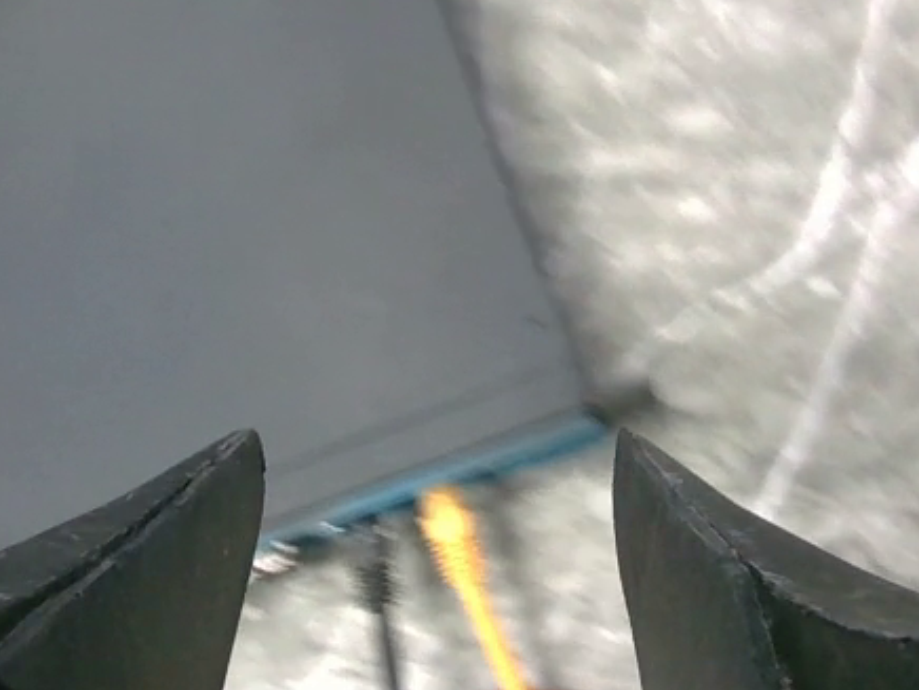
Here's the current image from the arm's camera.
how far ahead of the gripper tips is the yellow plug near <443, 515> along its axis 4.6 centimeters
